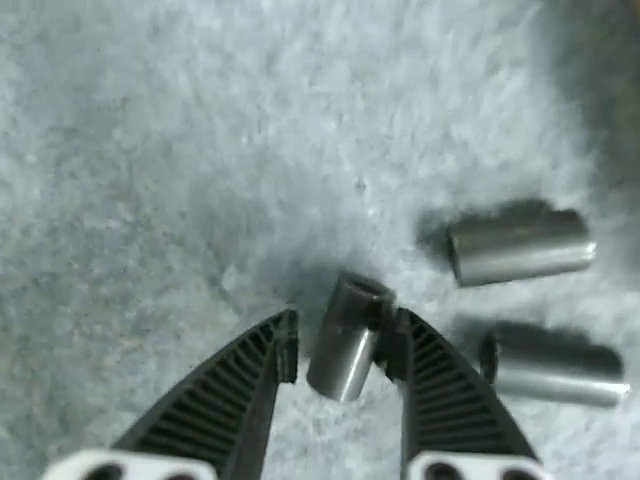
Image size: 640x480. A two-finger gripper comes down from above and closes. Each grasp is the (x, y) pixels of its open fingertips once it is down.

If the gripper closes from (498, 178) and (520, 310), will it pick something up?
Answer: Yes

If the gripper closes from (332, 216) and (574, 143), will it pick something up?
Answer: No

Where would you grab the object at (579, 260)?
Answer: [[503, 174], [520, 313]]

